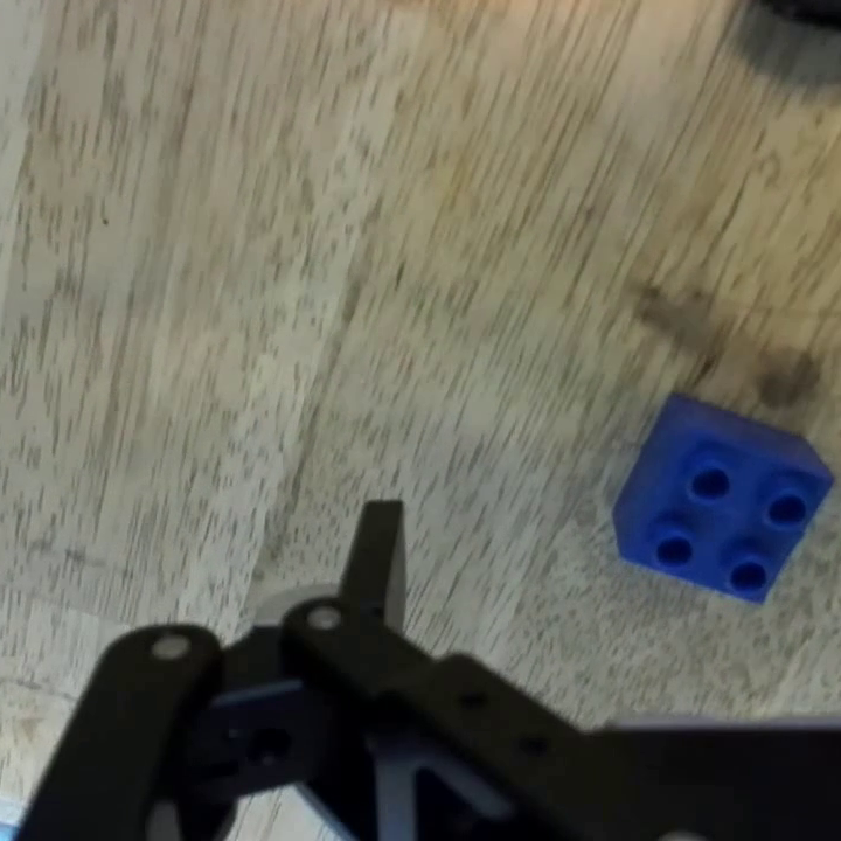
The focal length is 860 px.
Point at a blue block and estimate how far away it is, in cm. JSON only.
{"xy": [728, 495], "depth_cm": 16.2}
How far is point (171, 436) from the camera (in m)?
0.19
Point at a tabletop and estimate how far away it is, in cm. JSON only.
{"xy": [169, 326], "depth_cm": 17.7}
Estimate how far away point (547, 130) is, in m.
0.16
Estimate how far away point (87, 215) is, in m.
0.17
